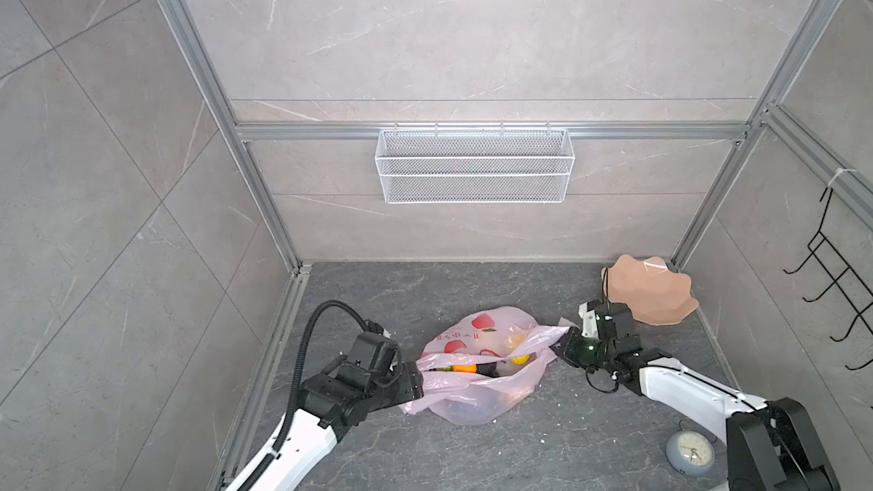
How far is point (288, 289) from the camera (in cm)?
123.2
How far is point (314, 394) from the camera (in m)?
0.525
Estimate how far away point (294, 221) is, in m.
1.150
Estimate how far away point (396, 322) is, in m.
1.089
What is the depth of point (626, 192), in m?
1.084
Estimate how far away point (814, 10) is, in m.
0.755
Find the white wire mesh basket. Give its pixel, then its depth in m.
(527, 172), 0.951 m
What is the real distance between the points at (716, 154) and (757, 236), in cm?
22.5
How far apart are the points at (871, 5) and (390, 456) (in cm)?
120.5
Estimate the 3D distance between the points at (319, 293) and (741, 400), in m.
1.019
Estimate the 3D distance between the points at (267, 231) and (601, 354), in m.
0.936
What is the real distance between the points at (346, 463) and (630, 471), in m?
0.600
